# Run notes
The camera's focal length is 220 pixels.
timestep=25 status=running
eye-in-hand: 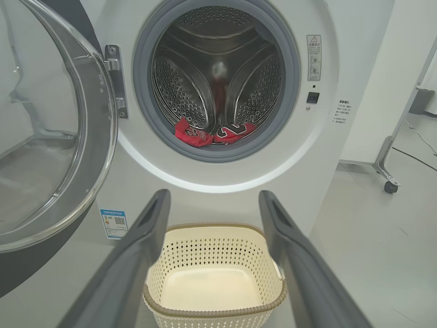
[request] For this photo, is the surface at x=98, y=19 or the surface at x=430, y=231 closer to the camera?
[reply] The surface at x=98, y=19.
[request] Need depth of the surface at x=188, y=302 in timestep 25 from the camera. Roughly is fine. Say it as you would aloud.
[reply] Forty-nine centimetres.
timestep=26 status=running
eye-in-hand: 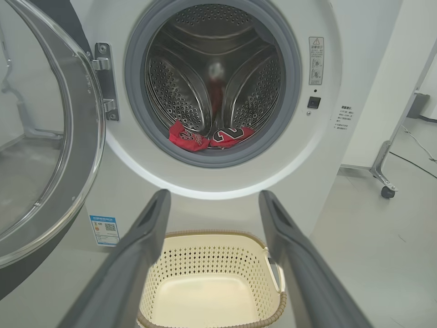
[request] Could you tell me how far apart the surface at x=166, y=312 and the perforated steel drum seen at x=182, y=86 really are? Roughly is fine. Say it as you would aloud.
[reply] Forty-nine centimetres.
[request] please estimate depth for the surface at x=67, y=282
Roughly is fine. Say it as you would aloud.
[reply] Forty-five centimetres.
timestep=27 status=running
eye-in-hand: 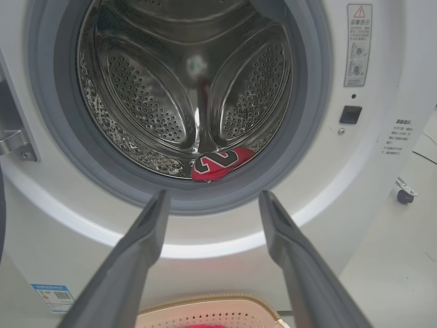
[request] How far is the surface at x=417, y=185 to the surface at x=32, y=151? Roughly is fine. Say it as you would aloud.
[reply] One hundred thirty-seven centimetres.
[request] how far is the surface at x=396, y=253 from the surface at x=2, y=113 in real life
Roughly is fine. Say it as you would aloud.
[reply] Ninety-eight centimetres.
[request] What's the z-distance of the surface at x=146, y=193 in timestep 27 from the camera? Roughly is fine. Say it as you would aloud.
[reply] Thirty centimetres.
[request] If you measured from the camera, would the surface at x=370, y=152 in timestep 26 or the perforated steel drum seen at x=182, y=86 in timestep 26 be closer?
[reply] The perforated steel drum seen at x=182, y=86 in timestep 26.
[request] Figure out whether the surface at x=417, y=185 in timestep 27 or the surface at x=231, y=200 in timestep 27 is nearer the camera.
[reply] The surface at x=231, y=200 in timestep 27.
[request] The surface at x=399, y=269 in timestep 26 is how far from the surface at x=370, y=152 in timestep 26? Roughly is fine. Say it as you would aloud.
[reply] Sixty-two centimetres.
